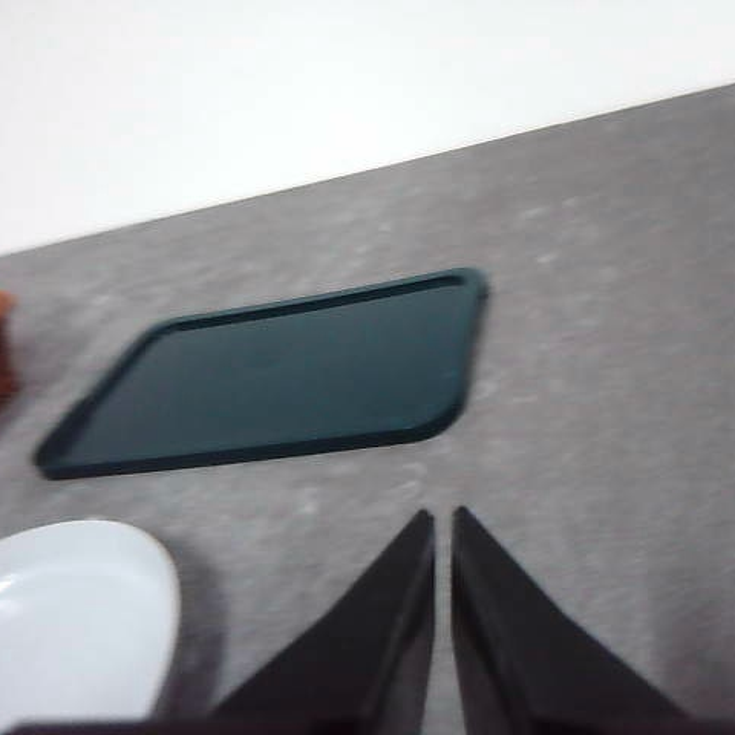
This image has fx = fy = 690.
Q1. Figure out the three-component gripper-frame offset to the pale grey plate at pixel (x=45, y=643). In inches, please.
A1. left: 6.5 inches; down: 5.6 inches; forward: 4.9 inches

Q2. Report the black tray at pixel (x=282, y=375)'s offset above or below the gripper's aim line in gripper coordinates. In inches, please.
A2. down: 3.4 inches

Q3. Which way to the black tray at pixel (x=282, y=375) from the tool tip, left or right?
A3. left

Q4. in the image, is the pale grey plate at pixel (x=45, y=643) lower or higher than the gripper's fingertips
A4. lower

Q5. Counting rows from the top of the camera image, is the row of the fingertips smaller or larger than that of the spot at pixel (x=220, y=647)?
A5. smaller

